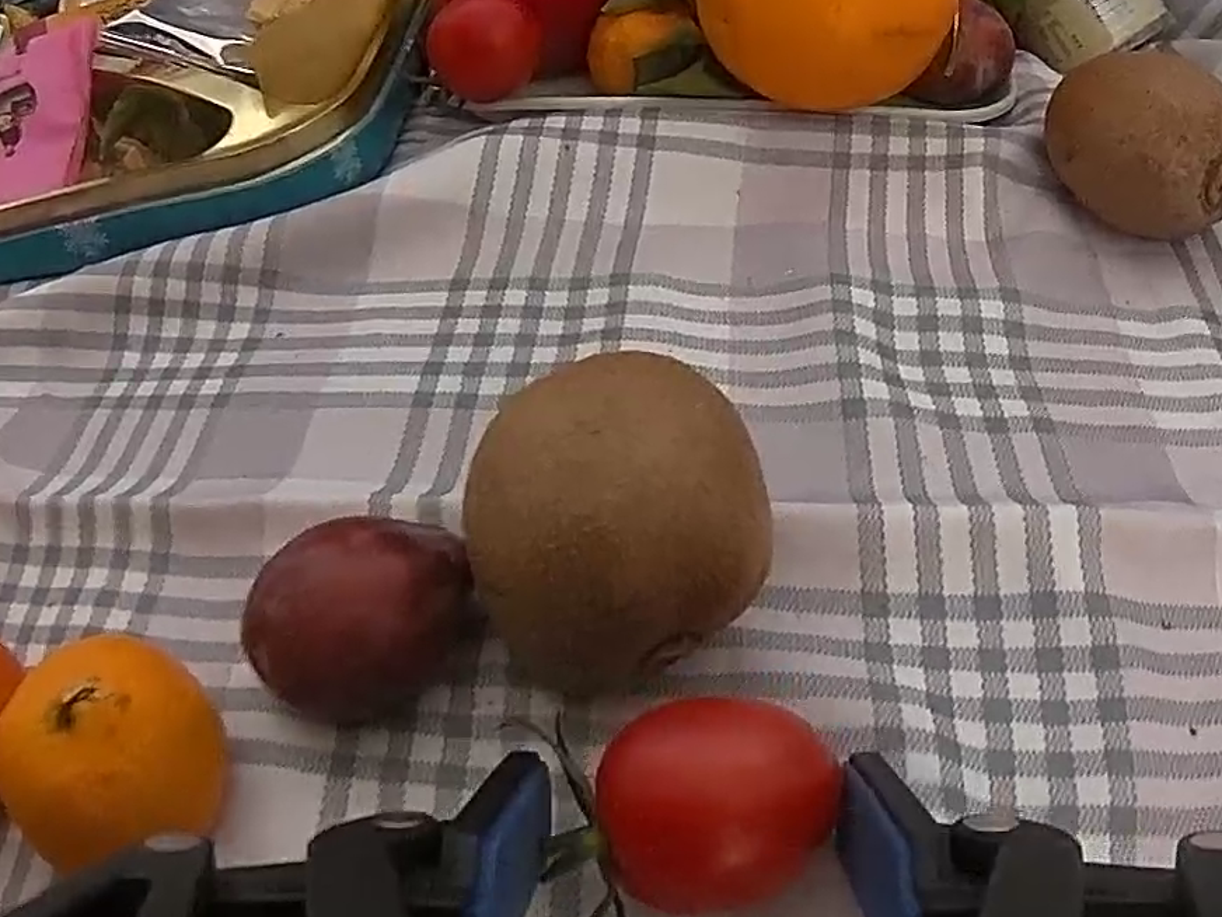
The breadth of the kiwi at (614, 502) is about 53 mm.
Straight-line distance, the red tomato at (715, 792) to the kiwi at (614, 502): 50 mm.
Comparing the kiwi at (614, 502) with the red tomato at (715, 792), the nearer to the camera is the red tomato.
